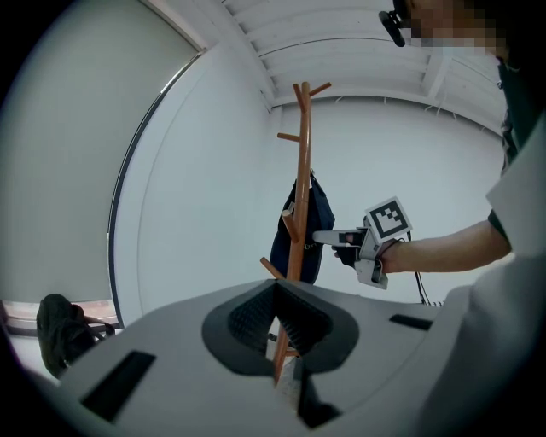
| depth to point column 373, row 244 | 19.1 centimetres |
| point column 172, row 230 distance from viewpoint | 52.6 centimetres |
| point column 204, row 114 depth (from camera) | 58.4 centimetres |
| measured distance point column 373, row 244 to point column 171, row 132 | 84.7 centimetres |
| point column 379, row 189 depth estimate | 84.7 centimetres |
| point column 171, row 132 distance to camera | 45.2 centimetres |
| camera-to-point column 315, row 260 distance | 27.8 centimetres |
